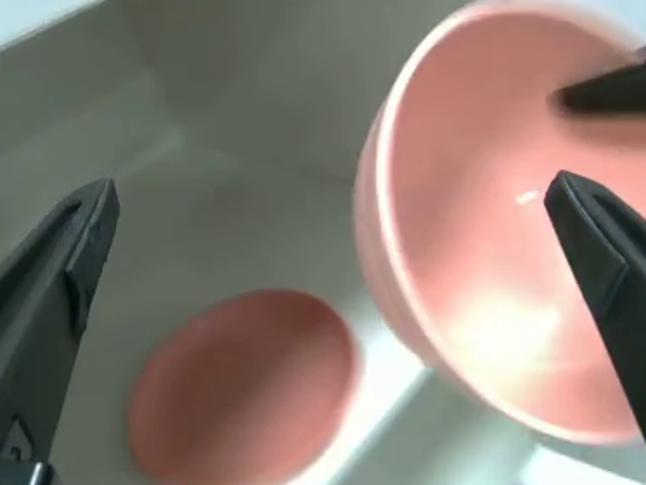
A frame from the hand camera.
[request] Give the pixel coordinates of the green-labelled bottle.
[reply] The camera can't see the green-labelled bottle from here.
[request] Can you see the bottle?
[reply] no
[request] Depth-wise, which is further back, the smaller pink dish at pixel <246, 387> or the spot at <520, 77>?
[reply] The smaller pink dish at pixel <246, 387> is the more distant one.
